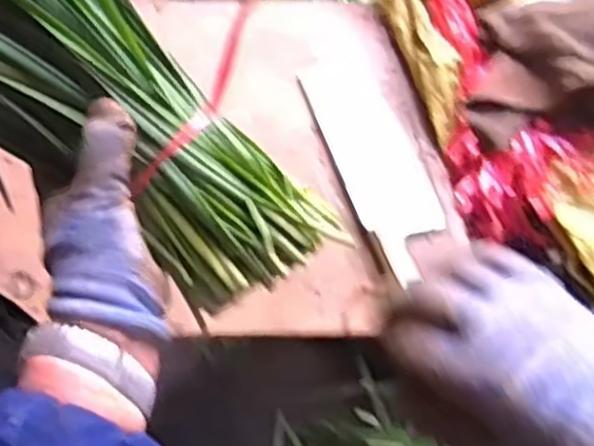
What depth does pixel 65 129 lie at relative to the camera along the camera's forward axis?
410mm

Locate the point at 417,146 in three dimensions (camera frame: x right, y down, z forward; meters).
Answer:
(0.102, -0.074, 0.756)

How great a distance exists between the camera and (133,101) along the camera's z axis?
0.413 m

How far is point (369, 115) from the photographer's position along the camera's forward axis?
2.489 feet

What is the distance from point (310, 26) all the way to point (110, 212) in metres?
0.447

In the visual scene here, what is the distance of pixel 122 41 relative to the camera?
0.419 m

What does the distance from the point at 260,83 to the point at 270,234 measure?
351 mm

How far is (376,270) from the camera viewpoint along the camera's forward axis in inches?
26.78

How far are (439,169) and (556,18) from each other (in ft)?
0.602

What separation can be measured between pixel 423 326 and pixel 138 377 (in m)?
0.144

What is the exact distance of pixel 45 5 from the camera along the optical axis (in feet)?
1.323

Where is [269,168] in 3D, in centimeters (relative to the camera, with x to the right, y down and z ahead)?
(-1.8, -3.1, 43.9)

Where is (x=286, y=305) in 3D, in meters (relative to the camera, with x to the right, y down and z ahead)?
(-0.014, 0.066, 0.661)

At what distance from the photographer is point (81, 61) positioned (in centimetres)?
40.6

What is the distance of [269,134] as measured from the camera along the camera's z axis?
0.741 metres

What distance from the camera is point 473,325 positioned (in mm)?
402

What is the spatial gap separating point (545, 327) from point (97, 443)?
0.704ft
